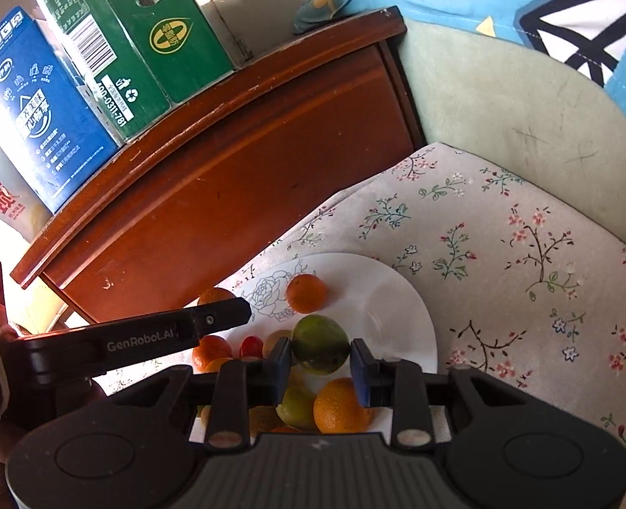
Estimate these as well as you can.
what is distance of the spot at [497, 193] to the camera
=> about 8.7 inches
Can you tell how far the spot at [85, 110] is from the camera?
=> about 10.8 inches
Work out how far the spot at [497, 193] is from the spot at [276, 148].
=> about 7.9 inches
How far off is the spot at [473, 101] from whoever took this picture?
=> about 8.9 inches
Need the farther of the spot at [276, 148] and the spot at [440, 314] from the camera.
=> the spot at [276, 148]
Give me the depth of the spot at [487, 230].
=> about 8.3 inches
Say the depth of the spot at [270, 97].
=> about 10.2 inches
